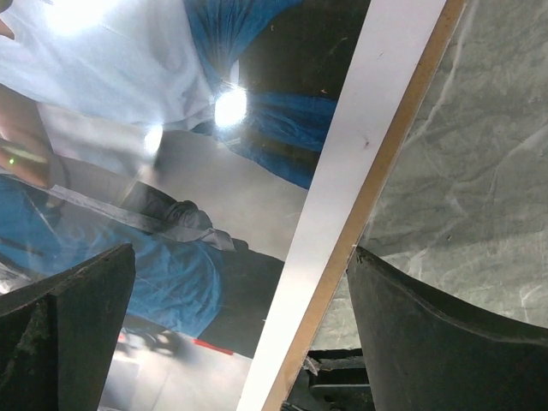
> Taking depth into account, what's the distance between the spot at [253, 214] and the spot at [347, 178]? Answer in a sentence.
In the real scene, the spot at [253, 214] and the spot at [347, 178] are separated by 1.5 in, point to point.
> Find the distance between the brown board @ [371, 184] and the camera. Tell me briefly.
The depth of the brown board @ [371, 184] is 5.0 in.
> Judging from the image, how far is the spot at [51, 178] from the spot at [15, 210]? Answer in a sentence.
In the real scene, the spot at [51, 178] and the spot at [15, 210] are separated by 1.3 in, point to point.
